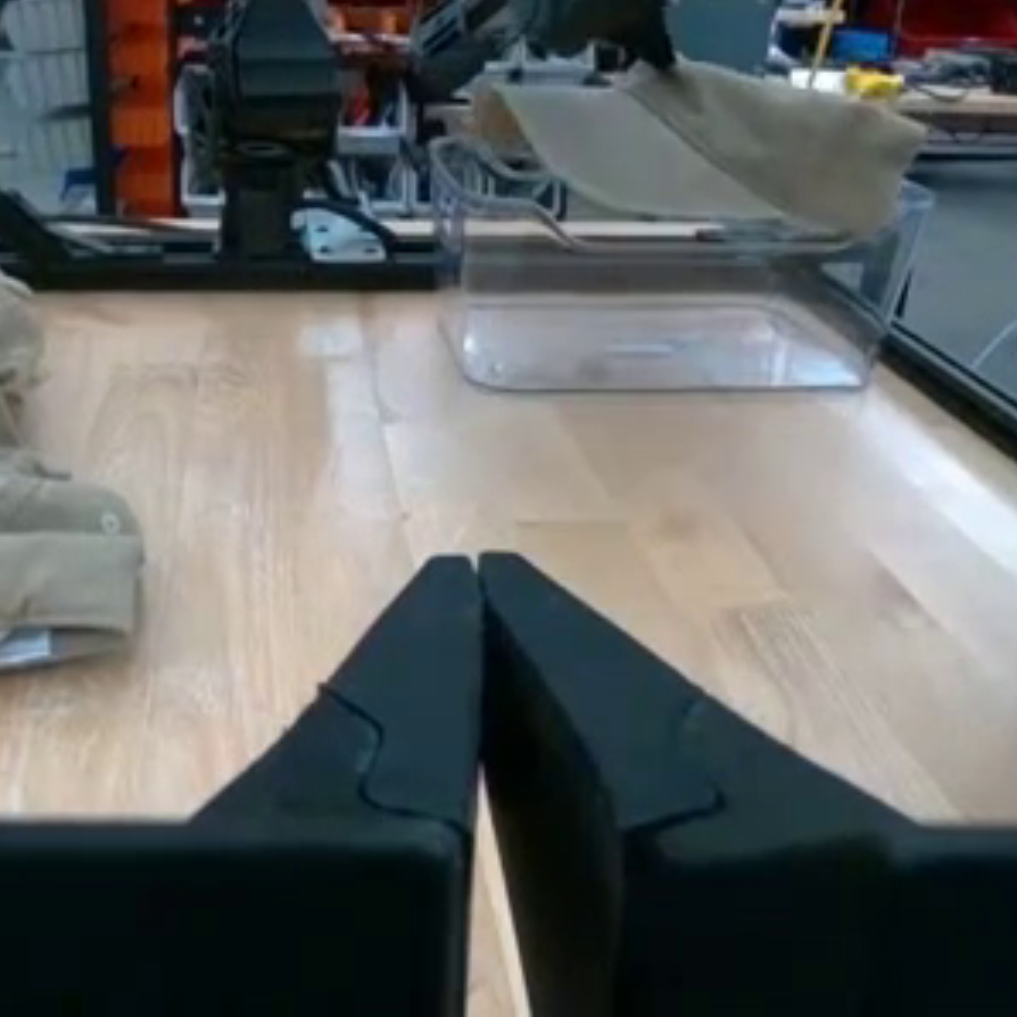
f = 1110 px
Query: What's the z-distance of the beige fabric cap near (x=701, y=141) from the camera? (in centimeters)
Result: 53.7 centimeters
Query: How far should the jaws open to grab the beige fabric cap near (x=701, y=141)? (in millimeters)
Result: 72 millimeters
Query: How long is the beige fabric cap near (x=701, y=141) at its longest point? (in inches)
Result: 8.0 inches
